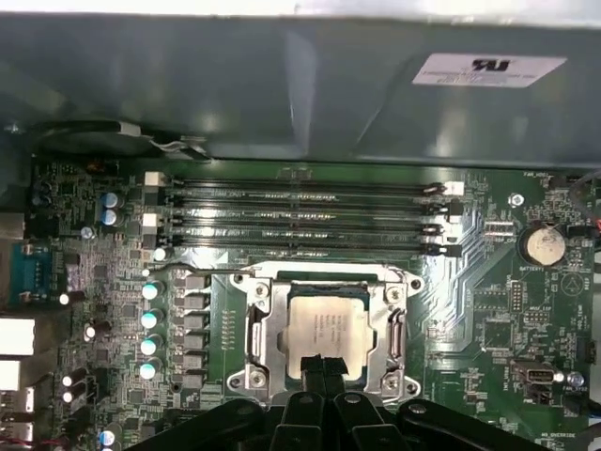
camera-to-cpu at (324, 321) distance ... 193 mm
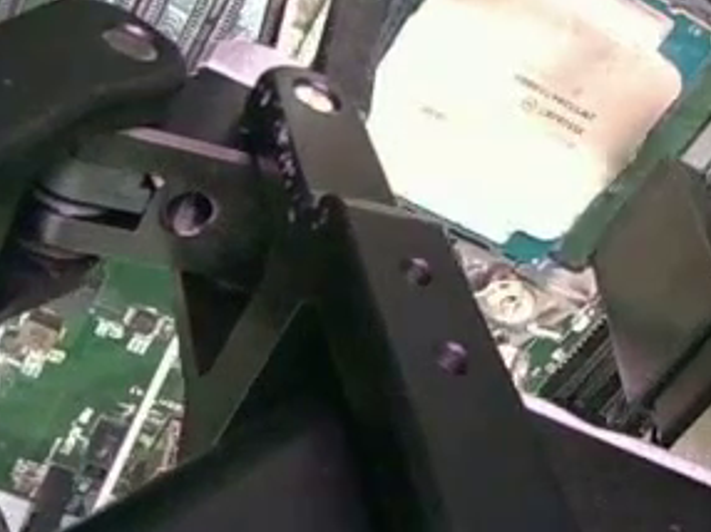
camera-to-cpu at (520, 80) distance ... 150 mm
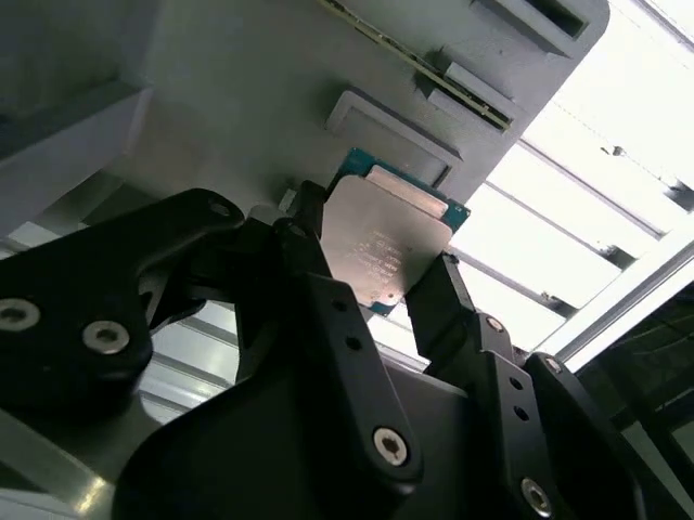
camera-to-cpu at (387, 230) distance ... 139 mm
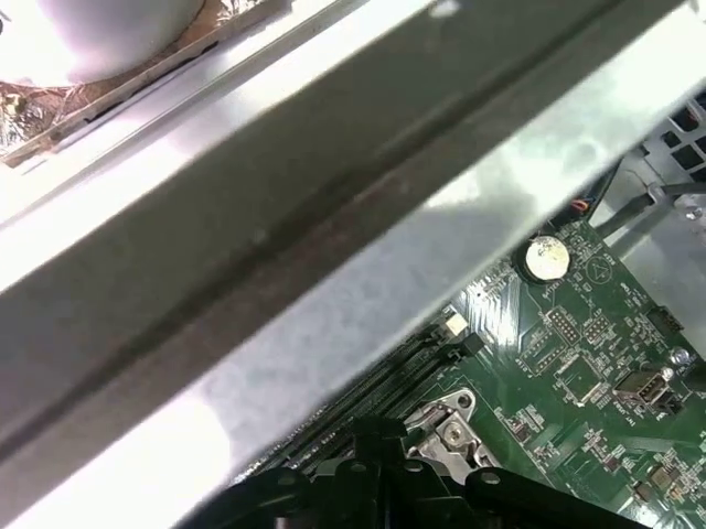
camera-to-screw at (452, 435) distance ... 174 mm
